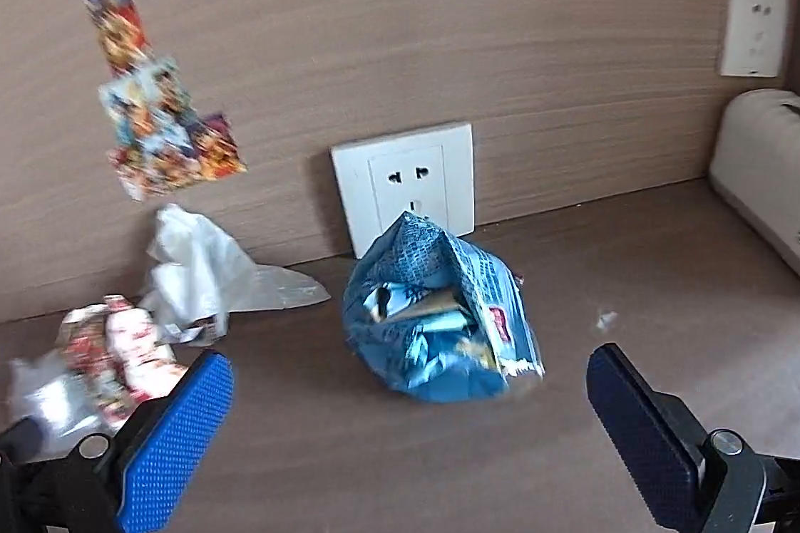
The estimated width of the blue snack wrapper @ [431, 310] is 8.9 cm.
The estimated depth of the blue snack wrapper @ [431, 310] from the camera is 18.2 cm.
